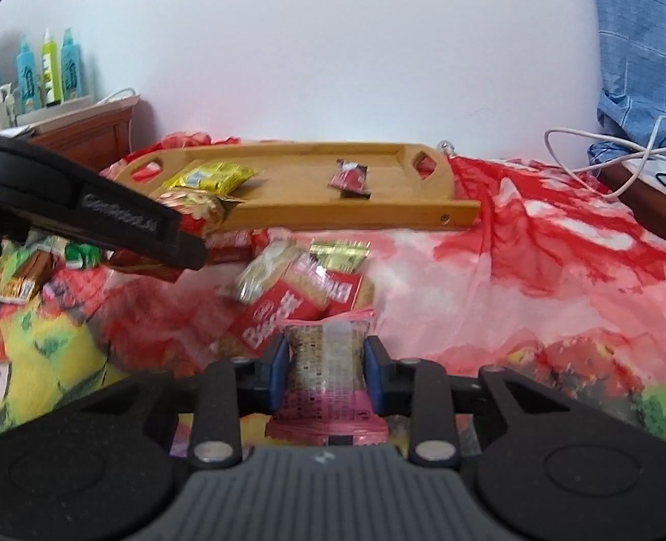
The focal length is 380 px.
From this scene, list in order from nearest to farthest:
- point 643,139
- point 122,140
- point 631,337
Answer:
point 631,337 < point 643,139 < point 122,140

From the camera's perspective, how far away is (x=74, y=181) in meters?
0.10

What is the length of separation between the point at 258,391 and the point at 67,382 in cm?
16.7

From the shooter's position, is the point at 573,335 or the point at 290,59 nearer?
the point at 573,335

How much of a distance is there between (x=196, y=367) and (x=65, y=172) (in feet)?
0.42

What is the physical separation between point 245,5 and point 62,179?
695mm

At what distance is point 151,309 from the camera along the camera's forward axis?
234mm

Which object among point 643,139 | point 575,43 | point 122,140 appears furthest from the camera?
point 122,140

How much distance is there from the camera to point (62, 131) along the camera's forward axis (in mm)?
493

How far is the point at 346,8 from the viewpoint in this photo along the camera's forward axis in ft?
1.88

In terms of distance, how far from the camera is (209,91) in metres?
0.70

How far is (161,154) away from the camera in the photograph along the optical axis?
465 millimetres

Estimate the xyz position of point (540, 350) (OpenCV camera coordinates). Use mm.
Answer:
(116, 46, 189)

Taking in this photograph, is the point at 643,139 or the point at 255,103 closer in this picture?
the point at 643,139

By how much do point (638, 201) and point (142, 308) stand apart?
0.60 meters

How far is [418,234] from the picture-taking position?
0.31m

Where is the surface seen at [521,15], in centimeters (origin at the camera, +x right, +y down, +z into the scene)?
(34.6, -45.3, 51.1)

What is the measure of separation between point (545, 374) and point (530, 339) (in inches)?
0.95

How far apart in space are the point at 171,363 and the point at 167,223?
9.2 centimetres

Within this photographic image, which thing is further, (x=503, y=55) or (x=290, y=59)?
(x=290, y=59)

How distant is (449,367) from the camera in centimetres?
18.8

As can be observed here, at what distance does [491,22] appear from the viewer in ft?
1.75

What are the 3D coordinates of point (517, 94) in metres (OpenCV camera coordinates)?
(0.344, -0.320, 0.592)
